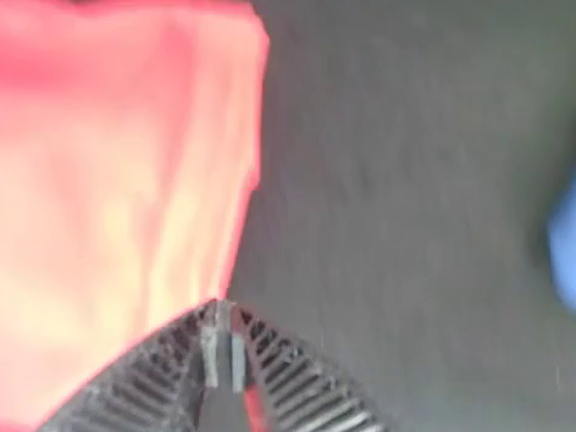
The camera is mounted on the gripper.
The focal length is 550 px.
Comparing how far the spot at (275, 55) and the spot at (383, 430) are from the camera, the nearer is the spot at (383, 430).
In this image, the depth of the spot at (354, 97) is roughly 20 centimetres.
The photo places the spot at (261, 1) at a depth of 19 centimetres.
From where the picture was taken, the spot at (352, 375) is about 20 centimetres away.
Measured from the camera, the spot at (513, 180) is 20 centimetres away.
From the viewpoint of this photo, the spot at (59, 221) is 19 centimetres away.
